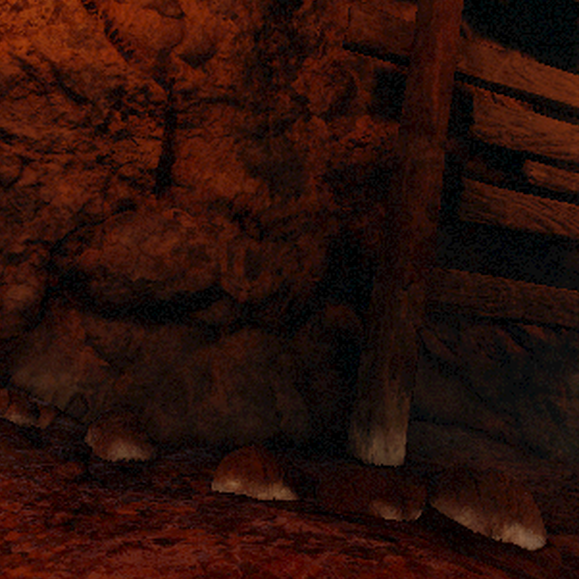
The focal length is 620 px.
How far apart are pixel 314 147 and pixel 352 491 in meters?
1.99

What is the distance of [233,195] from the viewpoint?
11.3ft

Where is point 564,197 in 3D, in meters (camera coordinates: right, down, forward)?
(1.90, -0.66, 4.27)

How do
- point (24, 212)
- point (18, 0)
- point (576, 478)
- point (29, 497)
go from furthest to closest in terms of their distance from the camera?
point (576, 478), point (24, 212), point (18, 0), point (29, 497)

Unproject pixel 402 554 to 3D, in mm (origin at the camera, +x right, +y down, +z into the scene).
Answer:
(292, 675, 1716)

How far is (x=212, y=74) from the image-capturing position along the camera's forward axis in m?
3.29

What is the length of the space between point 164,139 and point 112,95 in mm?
355

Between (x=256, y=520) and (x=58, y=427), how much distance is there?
4.70ft

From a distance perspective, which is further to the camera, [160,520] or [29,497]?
[29,497]

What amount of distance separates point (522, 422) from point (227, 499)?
108 inches

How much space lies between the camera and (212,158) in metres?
3.38

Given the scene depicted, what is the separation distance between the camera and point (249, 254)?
3.48 meters

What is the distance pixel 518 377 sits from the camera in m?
4.37

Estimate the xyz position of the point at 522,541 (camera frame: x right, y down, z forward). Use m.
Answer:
(0.92, 0.97, 2.62)

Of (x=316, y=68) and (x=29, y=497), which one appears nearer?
(x=29, y=497)

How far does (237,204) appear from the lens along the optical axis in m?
3.45

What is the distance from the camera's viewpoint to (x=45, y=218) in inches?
127

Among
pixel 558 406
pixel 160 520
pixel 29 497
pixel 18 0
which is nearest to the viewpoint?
pixel 160 520

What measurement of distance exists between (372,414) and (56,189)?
202cm

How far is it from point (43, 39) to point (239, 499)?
7.70ft

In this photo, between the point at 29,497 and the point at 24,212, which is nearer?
the point at 29,497

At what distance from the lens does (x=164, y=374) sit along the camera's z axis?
322cm

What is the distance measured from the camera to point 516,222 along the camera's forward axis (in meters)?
3.69
